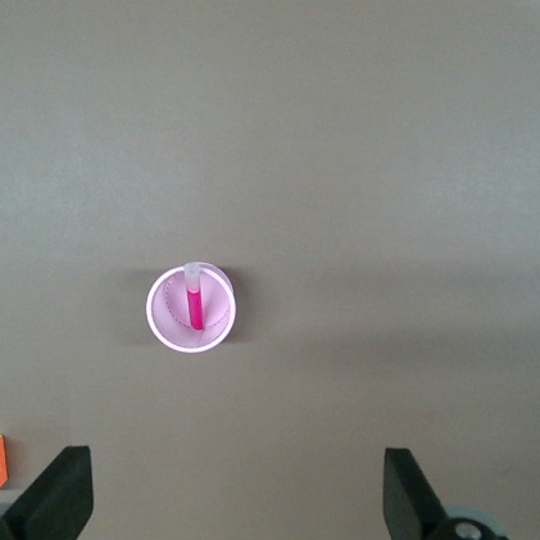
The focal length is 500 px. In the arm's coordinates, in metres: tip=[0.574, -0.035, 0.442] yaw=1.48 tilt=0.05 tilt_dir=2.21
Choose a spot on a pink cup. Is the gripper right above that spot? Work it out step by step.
Pink cup: pixel (167, 304)
Going straight down, the gripper lands at: (247, 322)
Error right in the picture ~ -0.094 m
Error up in the picture ~ 0.026 m
Picture right, in the arm's axes = (cos(yaw), sin(yaw)) = (cos(1.48), sin(1.48)) = (0.091, 0.996)
Picture up, in the arm's axes = (-sin(yaw), cos(yaw)) = (-0.996, 0.091)
Move = error right * picture right + error up * picture up = -0.094 * (0.091, 0.996) + 0.026 * (-0.996, 0.091) = (-0.034, -0.091) m
Target = tip + move = (0.574, -0.035) + (-0.034, -0.091) = (0.540, -0.126) m
Length of the move = sqrt((-0.034)**2 + (-0.091)**2) = 0.097 m
Lined up (within 0.02 m)? 0.097 >= 0.02, so no
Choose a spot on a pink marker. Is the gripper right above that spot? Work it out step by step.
Pink marker: pixel (193, 268)
Going straight down, the gripper lands at: (247, 322)
Error right in the picture ~ -0.050 m
Error up in the picture ~ 0.068 m
Picture right, in the arm's axes = (cos(yaw), sin(yaw)) = (cos(1.48), sin(1.48)) = (0.091, 0.996)
Picture up, in the arm's axes = (-sin(yaw), cos(yaw)) = (-0.996, 0.091)
Move = error right * picture right + error up * picture up = -0.050 * (0.091, 0.996) + 0.068 * (-0.996, 0.091) = (-0.072, -0.044) m
Target = tip + move = (0.574, -0.035) + (-0.072, -0.044) = (0.502, -0.079) m
Length of the move = sqrt((-0.072)**2 + (-0.044)**2) = 0.084 m
Lined up (within 0.02 m)? 0.084 >= 0.02, so no
